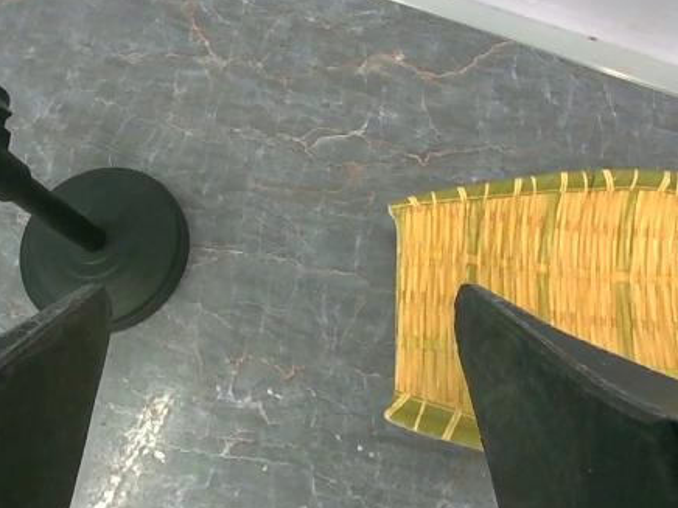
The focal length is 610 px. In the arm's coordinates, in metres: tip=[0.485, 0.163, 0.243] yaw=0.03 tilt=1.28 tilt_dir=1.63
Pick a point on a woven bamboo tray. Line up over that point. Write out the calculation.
Woven bamboo tray: pixel (604, 294)
Where the gripper would land: (325, 405)
Error right in the picture ≈ 0.163 m
Error up in the picture ≈ 0.056 m
Picture right, in the arm's axes = (cos(yaw), sin(yaw)) = (cos(0.03), sin(0.03)) = (1.000, 0.030)
Picture up, in the arm's axes = (-sin(yaw), cos(yaw)) = (-0.030, 1.000)
Move = error right × picture right + error up × picture up = 0.163 × (1.000, 0.030) + 0.056 × (-0.030, 1.000) = (0.161, 0.061) m
Goal = tip + move = (0.485, 0.163) + (0.161, 0.061) = (0.646, 0.224) m
Distance to move = √(0.161² + 0.061²) = 0.172 m
Lined up already (within 0.02 m)? 0.172 ≥ 0.02, so no
